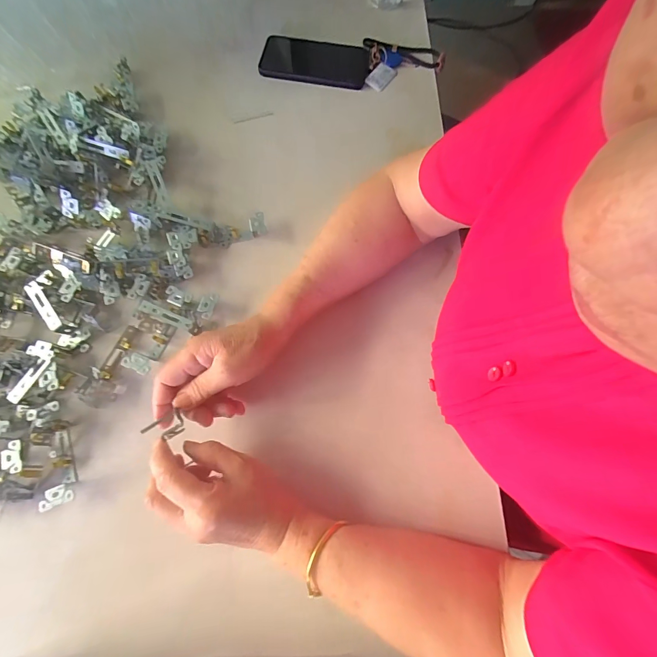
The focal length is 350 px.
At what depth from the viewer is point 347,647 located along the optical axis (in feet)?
1.09

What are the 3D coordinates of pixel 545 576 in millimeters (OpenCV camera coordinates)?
(162, 184, 259)

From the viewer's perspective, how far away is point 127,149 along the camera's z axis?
1.546 ft

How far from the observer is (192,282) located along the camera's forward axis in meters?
0.44

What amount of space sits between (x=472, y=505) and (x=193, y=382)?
12.37 inches

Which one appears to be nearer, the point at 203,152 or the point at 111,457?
the point at 111,457

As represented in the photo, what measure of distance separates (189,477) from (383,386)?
220 millimetres

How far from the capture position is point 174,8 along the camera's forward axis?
0.50 meters

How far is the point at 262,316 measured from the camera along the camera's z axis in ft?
1.20

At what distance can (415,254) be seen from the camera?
0.44 m

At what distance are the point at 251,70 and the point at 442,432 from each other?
23.97 inches

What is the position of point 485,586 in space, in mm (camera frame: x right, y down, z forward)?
(138, 227, 305)

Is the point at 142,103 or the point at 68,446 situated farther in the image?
the point at 142,103

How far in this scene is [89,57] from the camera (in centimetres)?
50.6

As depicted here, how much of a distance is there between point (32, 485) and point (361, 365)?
14.84 inches

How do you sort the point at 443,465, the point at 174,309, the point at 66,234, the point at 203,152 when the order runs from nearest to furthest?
1. the point at 443,465
2. the point at 174,309
3. the point at 66,234
4. the point at 203,152

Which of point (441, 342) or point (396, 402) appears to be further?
point (396, 402)

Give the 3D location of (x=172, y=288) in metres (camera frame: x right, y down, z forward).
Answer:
(-0.187, -0.048, 0.416)

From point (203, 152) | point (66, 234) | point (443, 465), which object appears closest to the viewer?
point (443, 465)

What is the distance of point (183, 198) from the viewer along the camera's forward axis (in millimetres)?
479

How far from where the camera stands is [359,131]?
554 millimetres

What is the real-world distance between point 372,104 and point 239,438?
0.53 metres

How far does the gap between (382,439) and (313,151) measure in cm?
44.1
